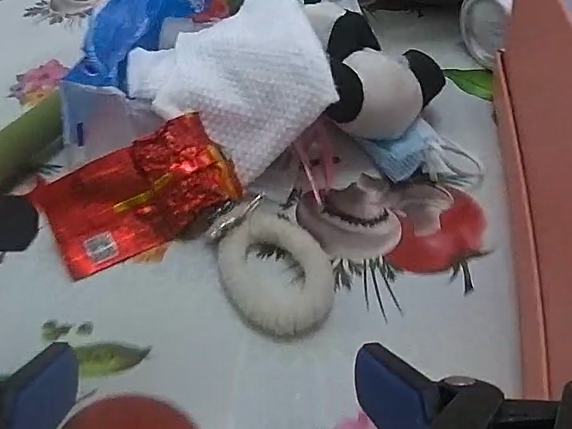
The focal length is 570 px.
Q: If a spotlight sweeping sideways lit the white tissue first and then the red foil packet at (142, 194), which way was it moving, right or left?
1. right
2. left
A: 2
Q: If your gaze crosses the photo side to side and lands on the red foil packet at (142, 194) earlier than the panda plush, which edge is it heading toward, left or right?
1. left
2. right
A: 2
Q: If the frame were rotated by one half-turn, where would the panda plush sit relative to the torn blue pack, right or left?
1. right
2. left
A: 2
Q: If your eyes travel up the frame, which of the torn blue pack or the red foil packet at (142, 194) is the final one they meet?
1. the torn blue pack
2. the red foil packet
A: 1
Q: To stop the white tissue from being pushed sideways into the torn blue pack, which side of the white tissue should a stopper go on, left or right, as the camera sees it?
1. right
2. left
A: 2
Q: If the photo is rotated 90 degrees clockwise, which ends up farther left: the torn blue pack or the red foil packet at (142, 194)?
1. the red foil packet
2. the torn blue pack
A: 1
